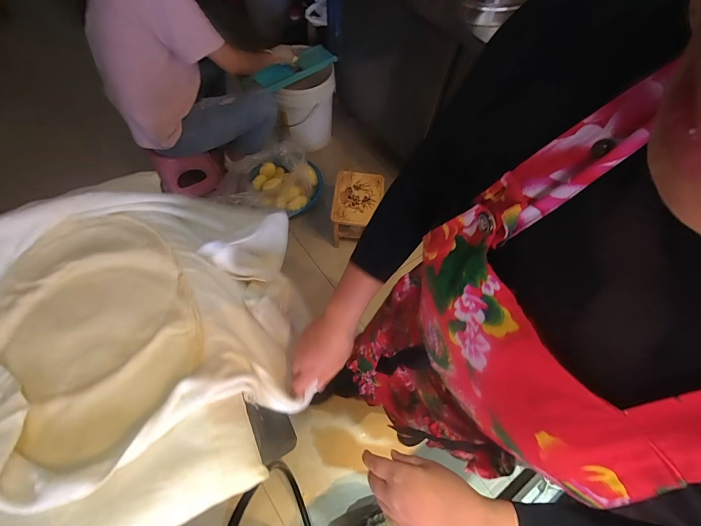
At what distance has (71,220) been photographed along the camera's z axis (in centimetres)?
51.5

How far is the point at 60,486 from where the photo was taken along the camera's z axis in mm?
356

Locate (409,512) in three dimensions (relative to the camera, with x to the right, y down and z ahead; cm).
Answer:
(6.1, 26.0, 35.3)

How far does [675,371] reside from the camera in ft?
0.532

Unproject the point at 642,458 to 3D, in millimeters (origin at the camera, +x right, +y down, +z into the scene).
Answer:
(159, 106, 184)

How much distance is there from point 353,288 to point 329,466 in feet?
3.106

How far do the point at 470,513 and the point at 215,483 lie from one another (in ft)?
0.889

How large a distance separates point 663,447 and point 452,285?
142mm

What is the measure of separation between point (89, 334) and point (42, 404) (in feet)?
0.299

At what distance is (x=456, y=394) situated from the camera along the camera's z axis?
0.344 m

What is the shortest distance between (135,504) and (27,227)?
16.67 inches

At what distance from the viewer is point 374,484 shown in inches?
15.66

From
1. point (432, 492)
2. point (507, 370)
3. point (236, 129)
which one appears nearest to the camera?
point (507, 370)

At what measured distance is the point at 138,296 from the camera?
1.565ft

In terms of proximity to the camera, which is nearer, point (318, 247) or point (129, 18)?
point (129, 18)

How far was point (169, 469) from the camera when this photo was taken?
1.236 ft

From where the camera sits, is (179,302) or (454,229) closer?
(454,229)

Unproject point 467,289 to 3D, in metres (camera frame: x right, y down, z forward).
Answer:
(0.083, 0.019, 0.241)

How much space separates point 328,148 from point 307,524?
5.284ft

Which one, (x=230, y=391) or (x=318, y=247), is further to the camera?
(x=318, y=247)

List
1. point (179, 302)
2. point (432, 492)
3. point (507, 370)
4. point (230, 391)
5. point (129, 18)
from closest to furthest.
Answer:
point (507, 370)
point (432, 492)
point (230, 391)
point (179, 302)
point (129, 18)

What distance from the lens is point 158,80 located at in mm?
1172

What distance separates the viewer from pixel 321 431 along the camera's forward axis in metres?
1.196
